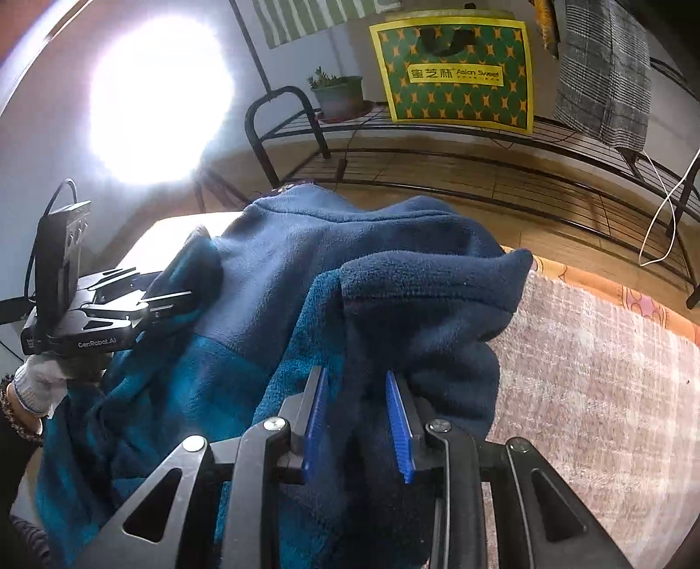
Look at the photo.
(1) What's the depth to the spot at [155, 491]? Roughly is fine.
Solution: The camera is 4 cm from the spot at [155, 491].
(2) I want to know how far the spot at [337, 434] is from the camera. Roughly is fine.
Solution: Close to 11 cm.
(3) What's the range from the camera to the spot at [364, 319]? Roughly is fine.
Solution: Close to 11 cm.
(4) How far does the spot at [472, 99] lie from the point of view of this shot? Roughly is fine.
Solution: 41 cm.
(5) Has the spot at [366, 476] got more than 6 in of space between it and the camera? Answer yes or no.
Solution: No
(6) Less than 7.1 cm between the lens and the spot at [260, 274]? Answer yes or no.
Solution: No
